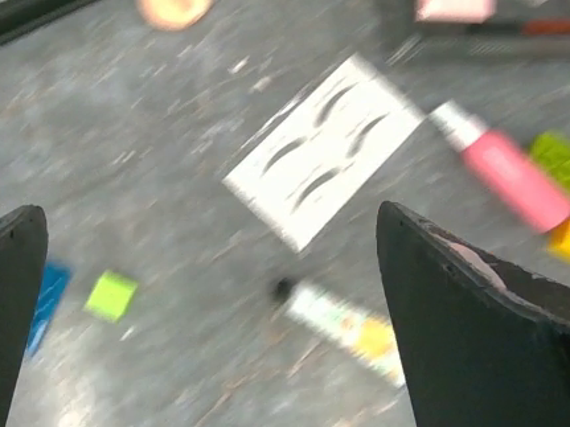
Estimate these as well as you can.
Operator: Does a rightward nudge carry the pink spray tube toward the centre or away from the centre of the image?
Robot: away from the centre
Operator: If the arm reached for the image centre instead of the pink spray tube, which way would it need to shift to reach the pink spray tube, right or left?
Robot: right
